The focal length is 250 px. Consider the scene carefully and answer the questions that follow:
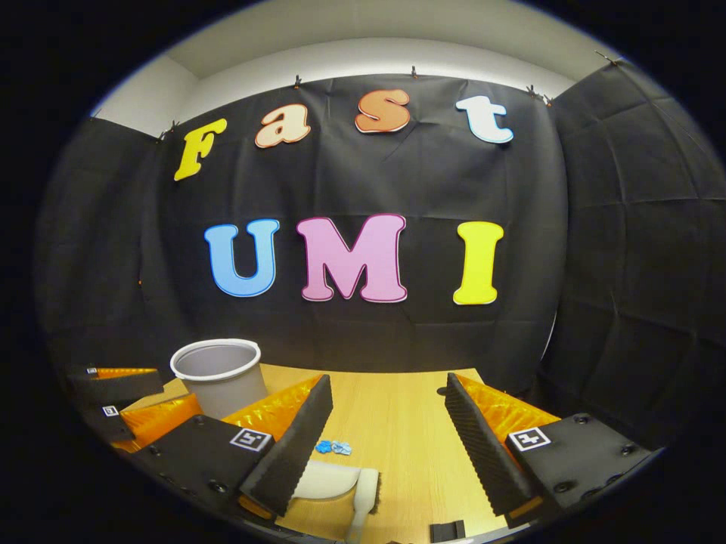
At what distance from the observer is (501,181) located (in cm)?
68.9

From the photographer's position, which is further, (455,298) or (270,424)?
(455,298)

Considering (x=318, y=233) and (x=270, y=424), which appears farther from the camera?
(x=318, y=233)

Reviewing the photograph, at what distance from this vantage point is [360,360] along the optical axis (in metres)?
0.815

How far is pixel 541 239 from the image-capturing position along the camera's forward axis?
0.664 metres

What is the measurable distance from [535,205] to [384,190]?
538mm

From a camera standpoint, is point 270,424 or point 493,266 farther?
point 493,266

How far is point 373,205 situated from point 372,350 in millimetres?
557

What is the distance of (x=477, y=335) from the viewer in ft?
2.480

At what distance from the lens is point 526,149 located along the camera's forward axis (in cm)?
65.4

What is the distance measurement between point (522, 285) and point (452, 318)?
28.4 cm

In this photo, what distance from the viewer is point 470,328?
0.756 meters

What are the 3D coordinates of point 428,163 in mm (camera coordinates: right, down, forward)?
(210, -416, 714)

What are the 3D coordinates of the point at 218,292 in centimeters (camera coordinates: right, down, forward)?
(-57.6, 8.5, 83.5)

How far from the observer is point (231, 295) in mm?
833

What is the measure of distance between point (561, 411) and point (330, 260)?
3.450 ft

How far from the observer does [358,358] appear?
2.675 ft
